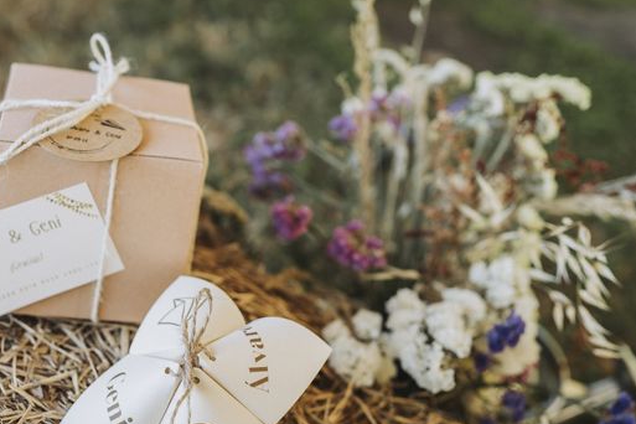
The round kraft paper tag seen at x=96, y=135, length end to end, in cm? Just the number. 4.0
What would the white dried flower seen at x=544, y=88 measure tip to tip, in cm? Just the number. 4.4
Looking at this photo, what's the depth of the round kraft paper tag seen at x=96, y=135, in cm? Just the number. 40.3
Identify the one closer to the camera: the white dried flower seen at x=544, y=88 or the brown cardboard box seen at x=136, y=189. brown cardboard box
